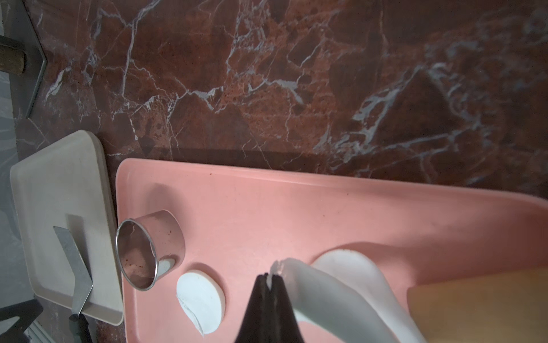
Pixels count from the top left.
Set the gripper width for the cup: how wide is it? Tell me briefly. 3.1 in wide.
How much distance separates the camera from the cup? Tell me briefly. Roughly 7.4 in.
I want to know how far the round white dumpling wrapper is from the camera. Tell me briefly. 8.1 in.
